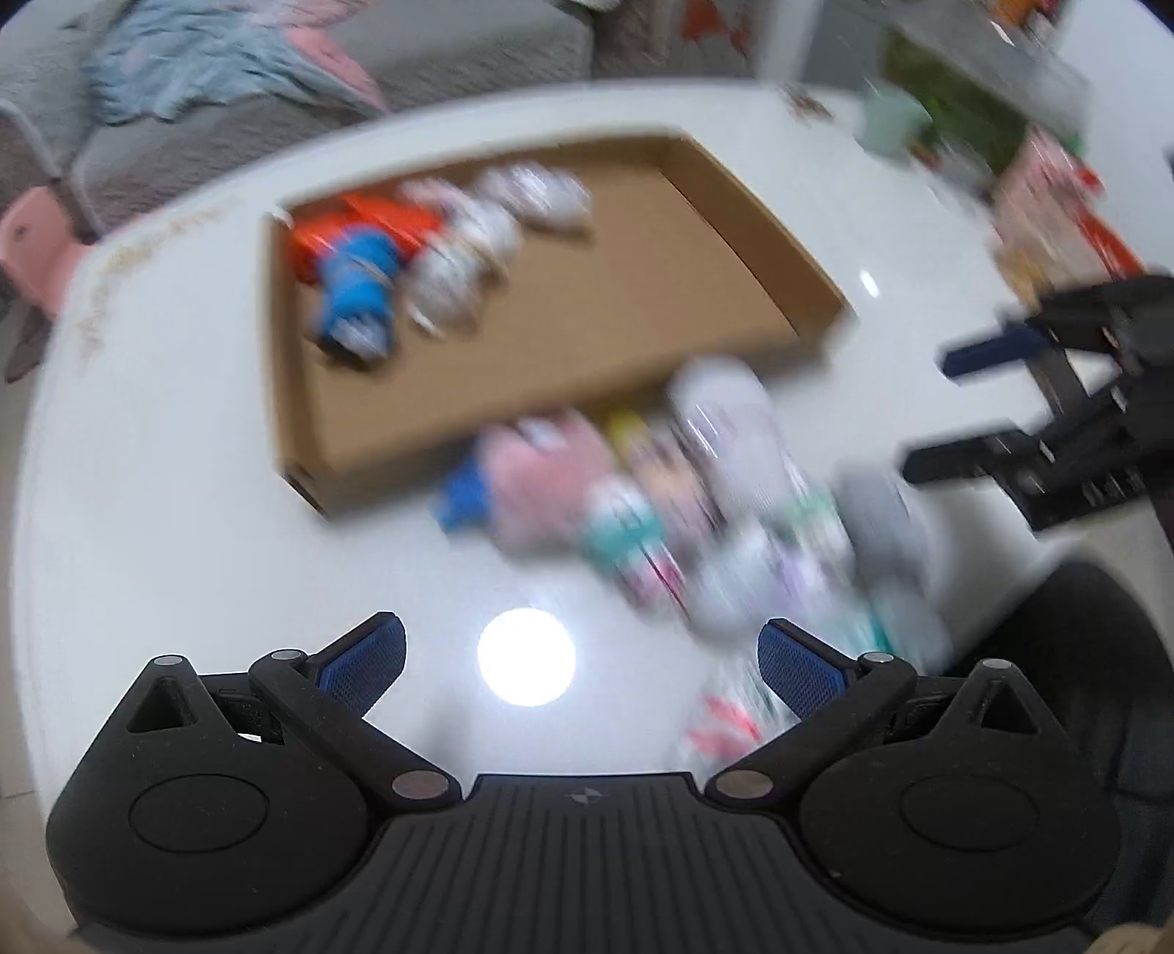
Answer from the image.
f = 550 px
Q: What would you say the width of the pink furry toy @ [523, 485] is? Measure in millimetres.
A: 56 mm.
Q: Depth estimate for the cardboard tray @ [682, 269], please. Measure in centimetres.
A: 35.2 cm.
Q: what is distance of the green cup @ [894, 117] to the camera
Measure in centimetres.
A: 43.8 cm.
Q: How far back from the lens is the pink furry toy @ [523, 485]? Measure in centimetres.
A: 22.6 cm.
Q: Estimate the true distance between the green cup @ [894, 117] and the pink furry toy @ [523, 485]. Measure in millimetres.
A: 607 mm.
